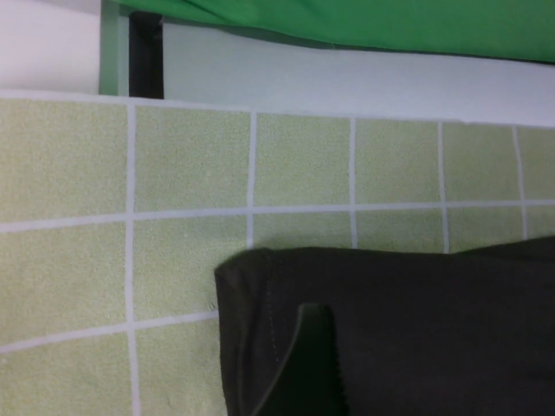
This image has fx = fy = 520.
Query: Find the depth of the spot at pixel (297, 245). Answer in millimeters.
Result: 212mm
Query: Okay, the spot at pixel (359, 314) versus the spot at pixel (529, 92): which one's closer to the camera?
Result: The spot at pixel (359, 314)
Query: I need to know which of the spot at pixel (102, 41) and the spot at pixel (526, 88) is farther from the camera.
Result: The spot at pixel (526, 88)
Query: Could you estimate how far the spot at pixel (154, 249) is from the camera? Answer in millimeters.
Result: 189mm
